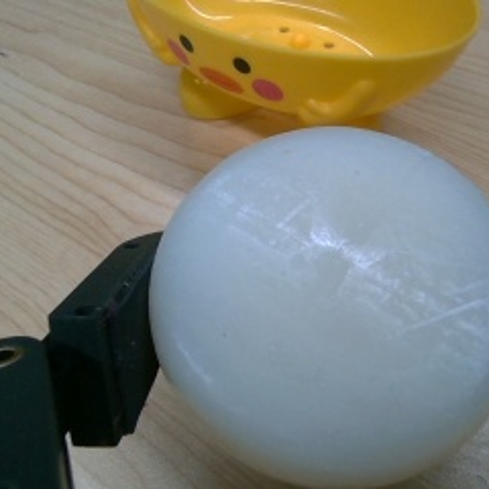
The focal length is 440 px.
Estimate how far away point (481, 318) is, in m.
0.068
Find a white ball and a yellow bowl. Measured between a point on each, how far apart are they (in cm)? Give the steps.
White ball: at (337, 300), depth ≈ 6.7 cm
Yellow bowl: at (320, 60), depth ≈ 12.1 cm
Difference across the image ≈ 5.9 cm
Depth difference = 12.1 − 6.7 = 5.4 cm
Total distance = √(difference across the image² + depth difference²) = √(5.9² + 5.4²) = 8.0 cm
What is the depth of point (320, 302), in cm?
6.8
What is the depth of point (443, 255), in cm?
7.0
